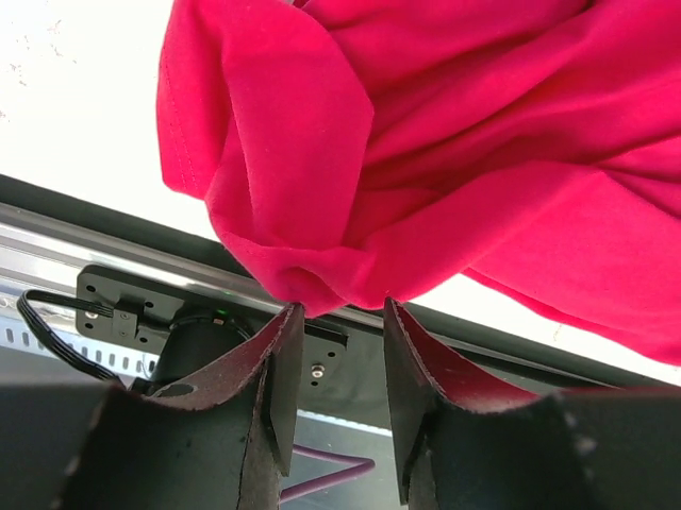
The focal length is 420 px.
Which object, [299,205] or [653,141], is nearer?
[299,205]

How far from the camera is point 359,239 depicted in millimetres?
231

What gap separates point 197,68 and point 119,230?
0.139 meters

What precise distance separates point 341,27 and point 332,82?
36mm

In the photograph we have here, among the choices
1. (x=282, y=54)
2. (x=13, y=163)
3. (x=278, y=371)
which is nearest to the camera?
(x=278, y=371)

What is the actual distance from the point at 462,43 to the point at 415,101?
3.4 cm

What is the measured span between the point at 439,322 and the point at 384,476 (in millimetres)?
236

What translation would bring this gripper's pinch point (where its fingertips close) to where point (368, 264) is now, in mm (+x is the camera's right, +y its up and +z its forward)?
(13, 15, 70)

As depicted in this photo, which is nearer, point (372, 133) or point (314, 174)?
point (314, 174)

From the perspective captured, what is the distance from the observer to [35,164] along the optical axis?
24.6 centimetres

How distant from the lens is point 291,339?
0.362 ft

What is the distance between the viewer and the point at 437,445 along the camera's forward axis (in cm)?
6.0

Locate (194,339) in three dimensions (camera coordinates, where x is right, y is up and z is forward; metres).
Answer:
(-0.103, -0.056, 0.281)

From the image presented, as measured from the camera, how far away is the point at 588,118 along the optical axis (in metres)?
0.223

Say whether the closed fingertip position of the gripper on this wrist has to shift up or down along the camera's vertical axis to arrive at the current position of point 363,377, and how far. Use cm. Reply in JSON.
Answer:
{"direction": "down", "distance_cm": 8.6}

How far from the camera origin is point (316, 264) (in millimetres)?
197

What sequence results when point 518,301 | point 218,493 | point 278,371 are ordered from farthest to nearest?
point 518,301
point 278,371
point 218,493

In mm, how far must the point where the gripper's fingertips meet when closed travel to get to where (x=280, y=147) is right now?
82

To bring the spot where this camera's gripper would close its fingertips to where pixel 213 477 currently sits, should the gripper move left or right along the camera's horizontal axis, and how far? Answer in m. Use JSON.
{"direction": "left", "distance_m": 0.017}

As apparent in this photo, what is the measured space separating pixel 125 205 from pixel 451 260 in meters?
0.204

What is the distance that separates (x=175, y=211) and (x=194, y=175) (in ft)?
0.158

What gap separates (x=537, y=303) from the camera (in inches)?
11.56

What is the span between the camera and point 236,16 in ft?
0.562

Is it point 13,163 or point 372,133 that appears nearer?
point 372,133

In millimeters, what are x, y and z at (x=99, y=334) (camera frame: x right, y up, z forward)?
(-190, -60, 318)

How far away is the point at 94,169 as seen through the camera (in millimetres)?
248

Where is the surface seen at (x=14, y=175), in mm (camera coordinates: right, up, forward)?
(-202, 49, 250)
